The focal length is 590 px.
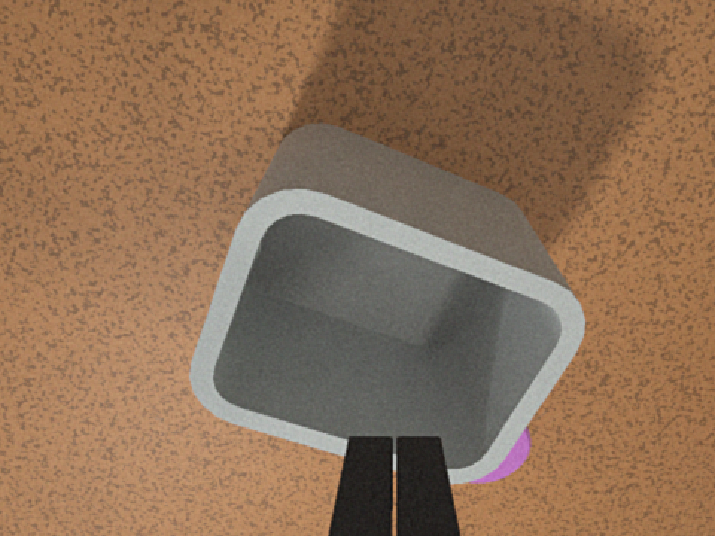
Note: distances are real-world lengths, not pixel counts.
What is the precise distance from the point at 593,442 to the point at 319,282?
0.160 meters

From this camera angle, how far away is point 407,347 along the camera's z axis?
0.835 ft

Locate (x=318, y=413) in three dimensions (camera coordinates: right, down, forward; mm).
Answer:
(-13, 48, 197)

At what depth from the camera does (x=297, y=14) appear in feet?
0.667

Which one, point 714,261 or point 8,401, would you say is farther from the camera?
point 8,401

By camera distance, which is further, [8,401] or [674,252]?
[8,401]

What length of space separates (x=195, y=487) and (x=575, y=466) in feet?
0.630

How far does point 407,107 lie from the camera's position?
217mm

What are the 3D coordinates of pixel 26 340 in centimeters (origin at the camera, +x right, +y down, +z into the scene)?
(-14.3, 3.1, 26.5)

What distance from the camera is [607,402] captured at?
0.276 meters

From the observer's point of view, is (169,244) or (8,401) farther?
(8,401)

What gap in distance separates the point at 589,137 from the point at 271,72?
0.393 feet

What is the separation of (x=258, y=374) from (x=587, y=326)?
0.146 metres

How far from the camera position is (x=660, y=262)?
242mm

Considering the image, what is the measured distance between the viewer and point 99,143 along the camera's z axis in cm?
22.5

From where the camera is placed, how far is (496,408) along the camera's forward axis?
0.197 meters

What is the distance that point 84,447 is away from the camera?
29.2cm
